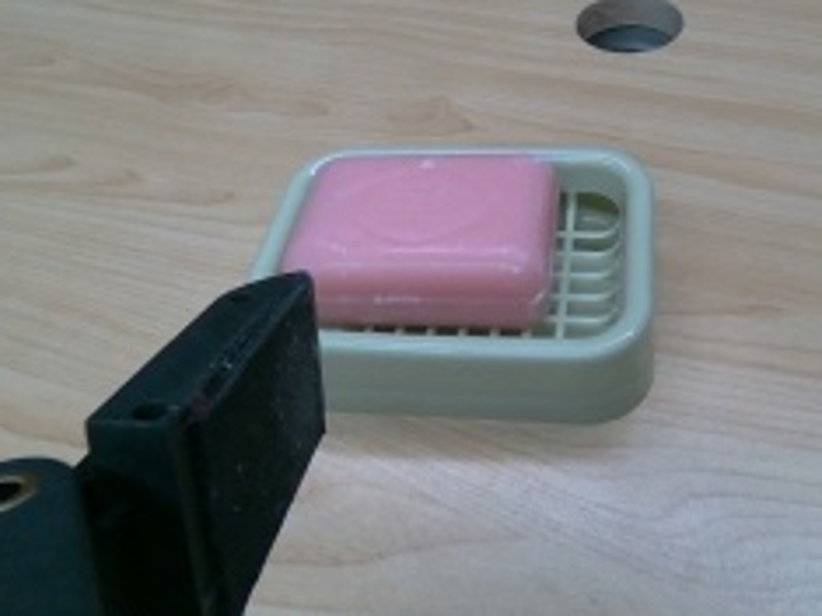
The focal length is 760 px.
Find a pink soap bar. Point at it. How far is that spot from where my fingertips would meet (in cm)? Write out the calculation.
Where the fingertips would meet: at (587, 334), depth ≈ 11.2 cm
Pink soap bar: at (421, 232), depth ≈ 21.9 cm
Forward = object depth - fingertip depth = 21.9 - 11.2 = 10.7 cm
Right of the fingertips ≈ -3.9 cm
Down from the fingertips ≈ -2.3 cm
Straight-line distance = √(forward² + right² + down²) = √(10.7² + (-3.9)² + (-2.3)²) = 11.6 cm
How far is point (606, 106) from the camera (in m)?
0.316
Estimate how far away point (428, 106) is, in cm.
32.6
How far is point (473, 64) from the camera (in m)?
0.343
